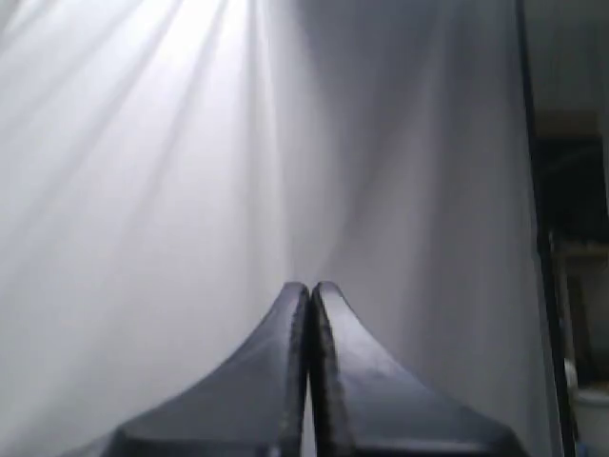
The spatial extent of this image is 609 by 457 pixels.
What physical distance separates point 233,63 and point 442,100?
412mm

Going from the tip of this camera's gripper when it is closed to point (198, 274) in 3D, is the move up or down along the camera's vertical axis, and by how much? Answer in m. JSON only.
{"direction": "down", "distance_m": 0.087}

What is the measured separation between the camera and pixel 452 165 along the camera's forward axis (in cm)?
91.4

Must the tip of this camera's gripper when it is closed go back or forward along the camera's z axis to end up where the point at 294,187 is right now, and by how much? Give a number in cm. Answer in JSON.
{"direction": "forward", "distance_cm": 78.2}

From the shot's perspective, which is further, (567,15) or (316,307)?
(567,15)

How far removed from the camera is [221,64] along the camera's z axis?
887mm

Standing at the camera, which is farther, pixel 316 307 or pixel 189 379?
pixel 189 379

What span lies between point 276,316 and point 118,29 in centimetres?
87.9

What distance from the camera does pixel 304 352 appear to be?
0.321ft

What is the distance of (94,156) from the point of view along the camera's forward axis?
832mm

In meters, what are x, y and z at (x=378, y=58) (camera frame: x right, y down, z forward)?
(0.147, -0.297, 0.926)

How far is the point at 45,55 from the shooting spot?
804mm

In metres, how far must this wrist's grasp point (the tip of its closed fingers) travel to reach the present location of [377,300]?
0.800

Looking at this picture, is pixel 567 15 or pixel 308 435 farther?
pixel 567 15

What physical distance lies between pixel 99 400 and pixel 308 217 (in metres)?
0.503

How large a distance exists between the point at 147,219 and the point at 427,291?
53.7cm

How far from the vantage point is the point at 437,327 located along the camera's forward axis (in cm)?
88.7

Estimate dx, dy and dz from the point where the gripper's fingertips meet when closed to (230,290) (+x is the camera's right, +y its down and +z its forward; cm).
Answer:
(-13.9, 12.0, 76.8)

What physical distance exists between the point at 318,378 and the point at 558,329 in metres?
0.922

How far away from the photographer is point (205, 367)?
882 mm

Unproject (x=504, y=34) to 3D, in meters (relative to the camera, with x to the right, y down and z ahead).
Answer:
(0.398, -0.346, 0.935)

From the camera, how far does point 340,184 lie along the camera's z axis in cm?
90.7

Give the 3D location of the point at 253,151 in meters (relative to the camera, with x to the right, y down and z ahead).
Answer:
(-0.096, -0.111, 0.901)

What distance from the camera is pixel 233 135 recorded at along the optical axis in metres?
0.892

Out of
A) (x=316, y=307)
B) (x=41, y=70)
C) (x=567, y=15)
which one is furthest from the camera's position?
(x=567, y=15)

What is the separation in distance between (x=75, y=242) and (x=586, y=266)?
2847 millimetres

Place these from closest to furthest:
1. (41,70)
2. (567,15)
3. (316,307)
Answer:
(316,307), (41,70), (567,15)
